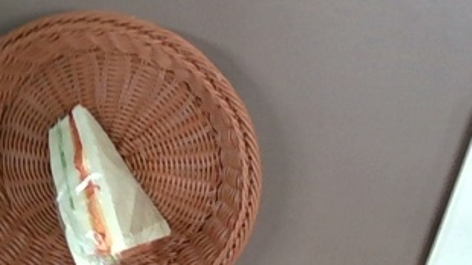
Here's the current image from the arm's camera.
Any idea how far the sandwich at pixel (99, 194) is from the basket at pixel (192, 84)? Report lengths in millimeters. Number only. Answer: 132
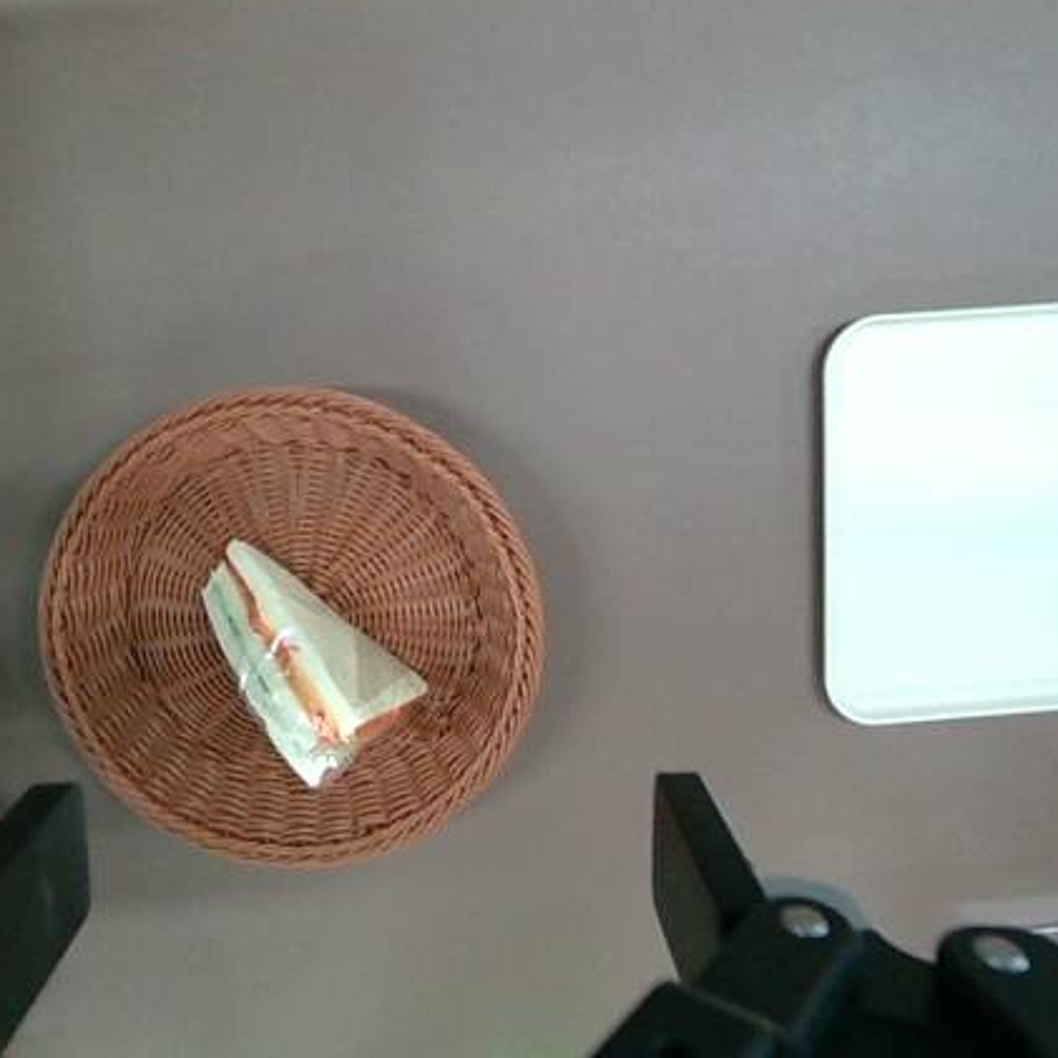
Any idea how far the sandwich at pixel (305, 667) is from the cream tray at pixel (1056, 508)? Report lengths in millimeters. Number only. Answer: 479
